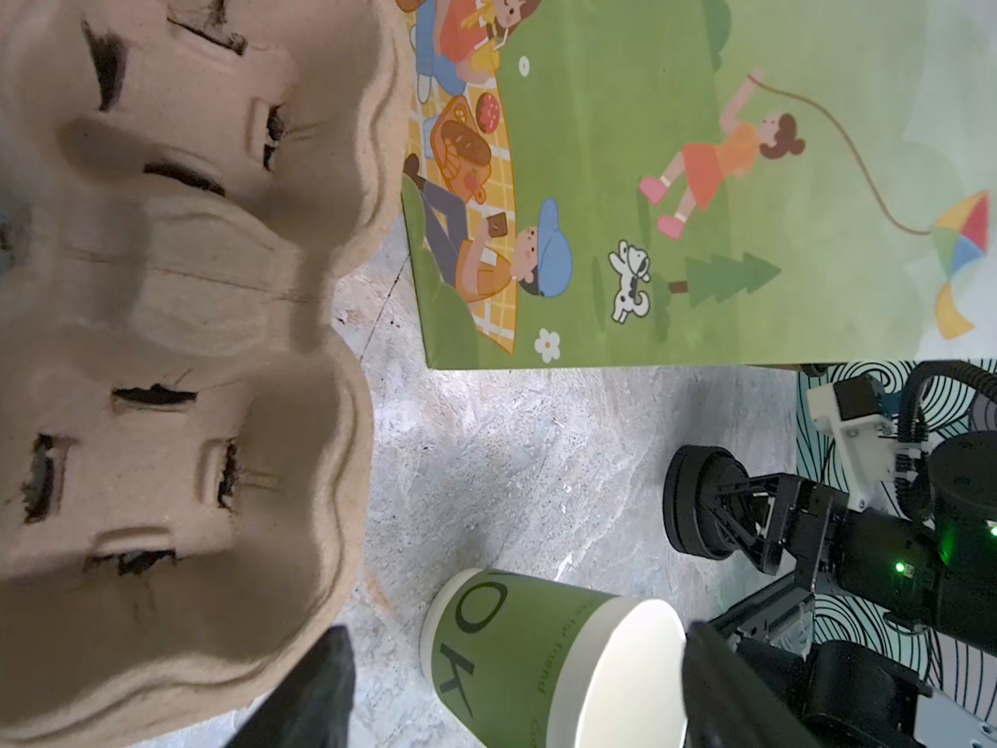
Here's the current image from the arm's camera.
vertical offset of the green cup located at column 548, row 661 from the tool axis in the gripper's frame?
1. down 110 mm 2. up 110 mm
1
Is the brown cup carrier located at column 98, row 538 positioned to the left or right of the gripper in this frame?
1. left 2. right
1
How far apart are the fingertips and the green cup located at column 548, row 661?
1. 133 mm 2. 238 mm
1
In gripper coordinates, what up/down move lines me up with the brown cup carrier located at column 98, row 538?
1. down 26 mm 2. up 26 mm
1
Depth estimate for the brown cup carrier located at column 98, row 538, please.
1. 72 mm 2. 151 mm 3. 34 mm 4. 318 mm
2
